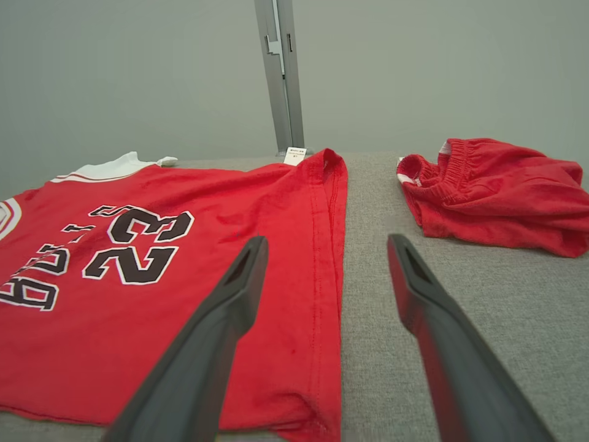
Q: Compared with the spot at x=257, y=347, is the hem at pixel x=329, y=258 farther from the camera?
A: yes
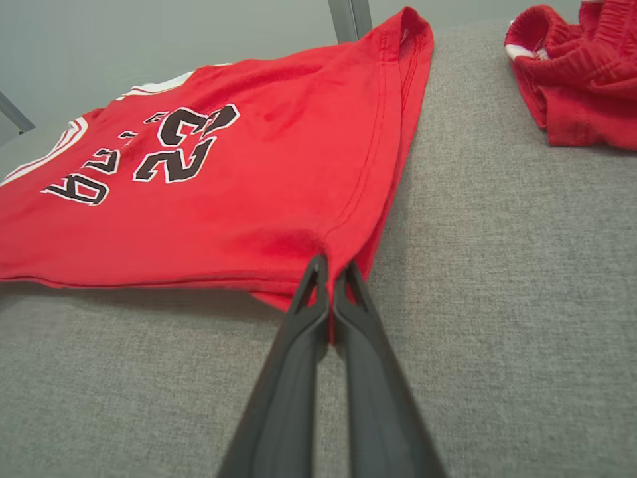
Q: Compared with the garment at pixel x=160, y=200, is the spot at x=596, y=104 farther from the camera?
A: no
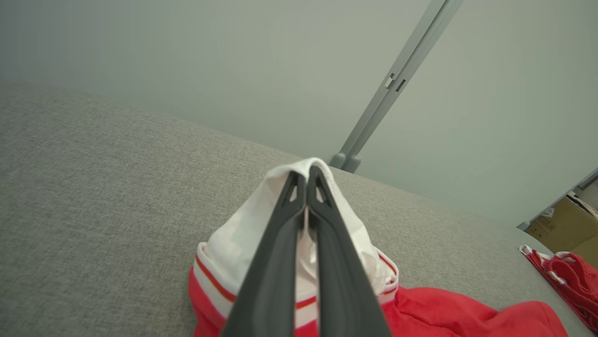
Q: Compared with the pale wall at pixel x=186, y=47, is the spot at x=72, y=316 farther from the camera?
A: no
